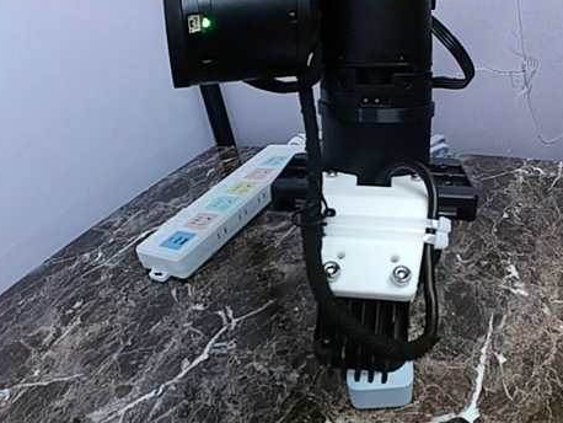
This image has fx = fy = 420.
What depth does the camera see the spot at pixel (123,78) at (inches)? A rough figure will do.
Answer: Close to 27 inches.
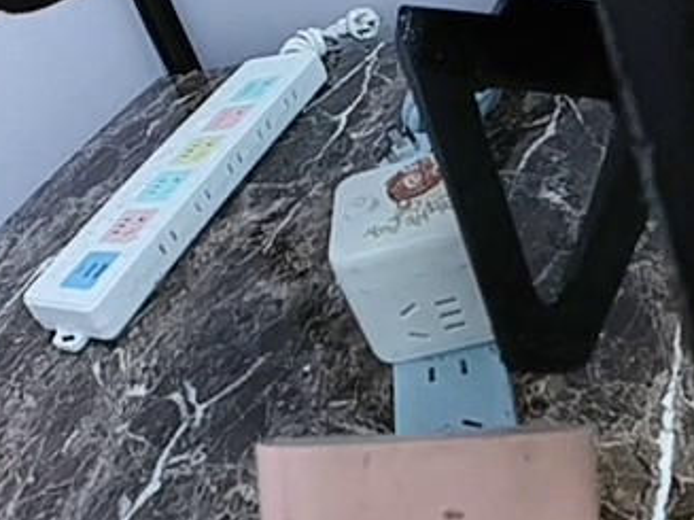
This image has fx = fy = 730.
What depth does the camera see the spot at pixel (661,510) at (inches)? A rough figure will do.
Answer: Close to 9 inches.
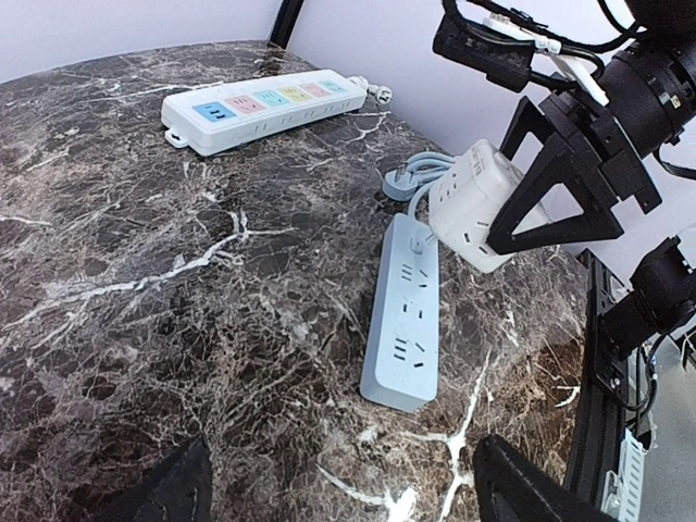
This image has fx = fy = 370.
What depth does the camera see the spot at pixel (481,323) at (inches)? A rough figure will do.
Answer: Close to 12 inches.
